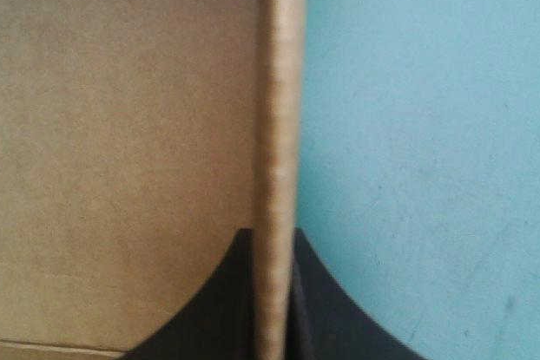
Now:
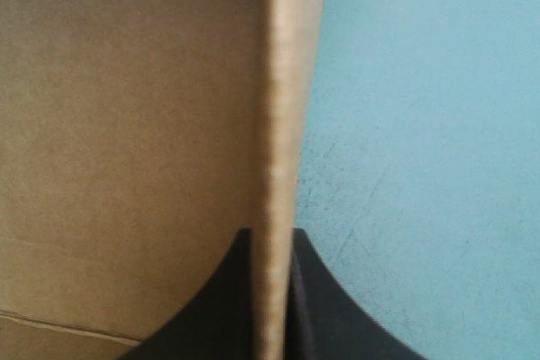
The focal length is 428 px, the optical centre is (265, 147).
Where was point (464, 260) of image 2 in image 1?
[367, 205]
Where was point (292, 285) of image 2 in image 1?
on the gripper
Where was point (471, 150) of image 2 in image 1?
[374, 98]
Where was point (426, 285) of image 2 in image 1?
[331, 232]
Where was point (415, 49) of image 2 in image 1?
[316, 4]
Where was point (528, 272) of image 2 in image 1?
[432, 211]
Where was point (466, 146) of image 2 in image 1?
[369, 94]
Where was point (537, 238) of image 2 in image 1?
[441, 177]
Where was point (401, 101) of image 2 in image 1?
[303, 58]
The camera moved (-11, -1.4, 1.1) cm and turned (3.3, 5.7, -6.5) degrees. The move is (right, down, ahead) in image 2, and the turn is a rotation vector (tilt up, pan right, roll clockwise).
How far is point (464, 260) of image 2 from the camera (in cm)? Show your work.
Same point in image 1: (367, 205)
Lens distortion: small
Without the rotation = (367, 205) rotated by (-3.3, -5.7, 6.5) degrees = (315, 238)
Shift in x = 315 - 464 = -149 px
Pixels from centre = 315 - 265 = 50 px
Depth = (focal length · move right - pixels from centre · move ahead) / shift = (428 · (-11) - 50 · 1.1) / (-149) = (-4708 - 55) / (-149) = -4763 / (-149) = 32.0 cm
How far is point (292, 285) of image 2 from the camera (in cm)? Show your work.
Same point in image 1: it moves with the camera, so can't triangulate
Estimated depth ≈ 9.0 cm
